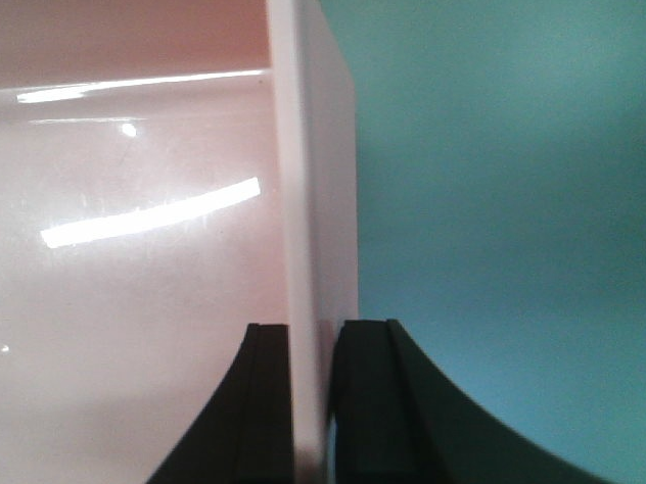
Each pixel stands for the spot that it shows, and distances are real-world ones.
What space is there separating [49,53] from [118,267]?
8.4cm

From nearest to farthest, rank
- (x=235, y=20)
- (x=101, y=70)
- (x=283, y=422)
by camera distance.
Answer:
(x=283, y=422) → (x=235, y=20) → (x=101, y=70)

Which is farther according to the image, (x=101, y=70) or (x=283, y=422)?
(x=101, y=70)

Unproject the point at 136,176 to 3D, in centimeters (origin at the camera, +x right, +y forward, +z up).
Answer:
(-7.5, 20.2, 2.6)

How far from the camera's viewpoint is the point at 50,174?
0.207 m

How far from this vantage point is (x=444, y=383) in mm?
88

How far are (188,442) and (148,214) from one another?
14.3 centimetres

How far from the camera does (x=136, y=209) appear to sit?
0.665 feet

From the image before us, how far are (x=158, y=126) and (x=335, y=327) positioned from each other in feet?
0.435

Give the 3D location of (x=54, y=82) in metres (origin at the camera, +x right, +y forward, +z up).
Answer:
(-0.107, 0.201, 0.064)

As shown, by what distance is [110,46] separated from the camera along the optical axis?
0.184 m

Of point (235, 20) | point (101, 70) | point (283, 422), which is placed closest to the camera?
point (283, 422)

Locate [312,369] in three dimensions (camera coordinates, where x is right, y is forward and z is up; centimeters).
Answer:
(-0.2, 8.4, -2.1)

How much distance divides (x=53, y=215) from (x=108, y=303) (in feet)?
0.139

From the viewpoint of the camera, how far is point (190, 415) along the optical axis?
202 millimetres

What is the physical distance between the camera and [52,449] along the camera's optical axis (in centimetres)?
20.6

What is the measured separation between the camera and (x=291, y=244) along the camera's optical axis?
0.090 meters

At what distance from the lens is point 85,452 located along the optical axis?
205 mm

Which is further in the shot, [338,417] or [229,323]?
[229,323]

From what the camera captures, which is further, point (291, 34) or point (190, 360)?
point (190, 360)

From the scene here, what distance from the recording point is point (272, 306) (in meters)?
0.200

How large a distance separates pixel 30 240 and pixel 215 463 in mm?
177
